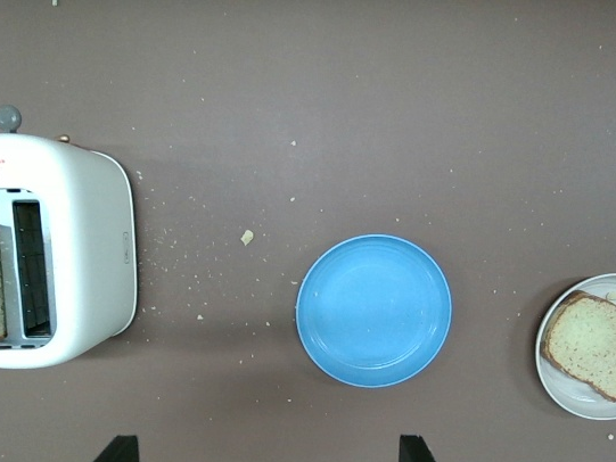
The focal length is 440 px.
Operator: Toward the toaster, does the blue plate at 375,300 need to move up or down in the image? Format: JSON
Robot: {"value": "up"}
Operator: Does the blue plate at 375,300 stay within the width that fits between gripper fingers opened to 300 mm? Format: JSON
Robot: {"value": true}
Operator: On the image's horizontal axis, does the toaster fall left or right of the blue plate at 375,300? Format: JSON
Robot: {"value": "left"}
